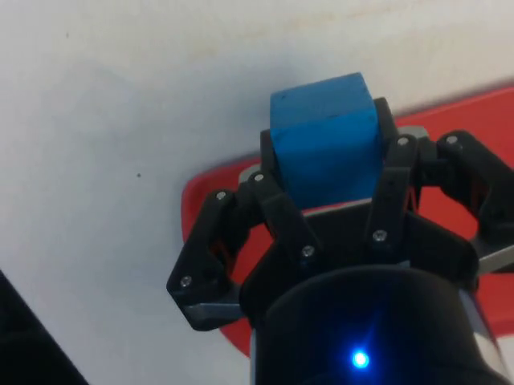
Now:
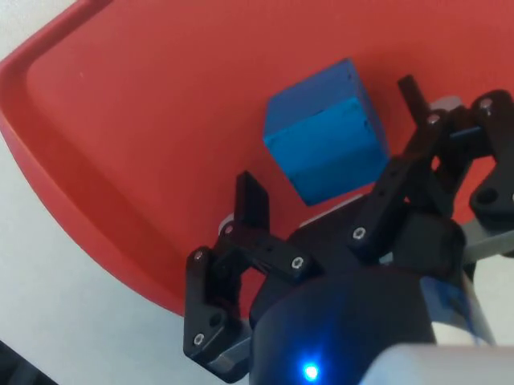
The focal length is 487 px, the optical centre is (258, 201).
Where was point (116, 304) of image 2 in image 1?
[186, 342]
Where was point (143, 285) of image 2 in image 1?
[235, 336]
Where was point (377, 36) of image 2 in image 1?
[452, 205]
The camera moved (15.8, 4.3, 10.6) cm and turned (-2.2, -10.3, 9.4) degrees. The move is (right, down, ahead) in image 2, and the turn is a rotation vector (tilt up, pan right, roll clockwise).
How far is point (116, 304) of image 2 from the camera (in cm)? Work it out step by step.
Same point in image 1: (186, 342)
Lens distortion: small
Corrected for the turn = (186, 342) rotated by (2.2, 10.3, -9.4) degrees = (296, 324)
Shift in x = 296 - 116 = 180 px
Pixels from centre = 296 - 258 = 38 px
Depth = (focal length * move right - pixels from centre * move ahead) / shift = (487 * 15.8 - 38 * 10.6) / 180 = (7694.6 - 402.8) / 180 = 7291.8 / 180 = 40.5 cm
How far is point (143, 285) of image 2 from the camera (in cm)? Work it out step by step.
Same point in image 1: (235, 336)
Lens distortion: small
Corrected for the turn = (235, 336) rotated by (2.2, 10.3, -9.4) degrees = (343, 312)
Shift in x = 343 - 143 = 200 px
Pixels from centre = 343 - 258 = 85 px
Depth = (focal length * move right - pixels from centre * move ahead) / shift = (487 * 15.8 - 85 * 10.6) / 200 = (7694.6 - 901) / 200 = 6793.6 / 200 = 34.0 cm
